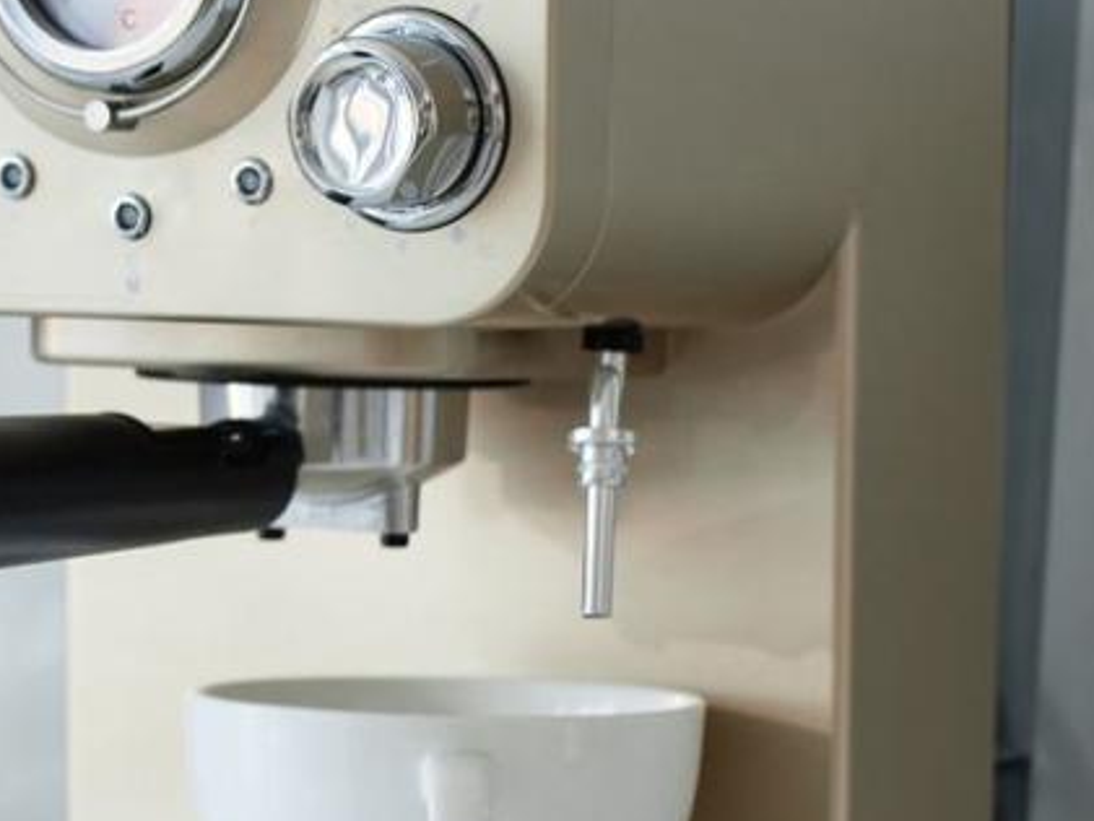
<question>Estimate the distance between the camera and the white ceramic cup.</question>
<answer>4.7 ft</answer>
<question>Estimate the distance between the camera and pixel 903,687.</question>
<answer>4.9 ft</answer>
<question>Estimate the distance between the camera and pixel 458,765.</question>
<answer>4.7 ft</answer>
<question>Estimate the distance between the camera and pixel 676,671.</question>
<answer>5.0 ft</answer>
<question>Estimate the distance between the camera and pixel 897,227.</question>
<answer>4.9 ft</answer>
<question>What is the direct line distance between pixel 676,671 and the white ceramic cup at 443,819?</question>
<answer>0.3 ft</answer>
<question>What's the length of the vector from pixel 897,227 to pixel 903,687?</question>
<answer>0.3 ft</answer>
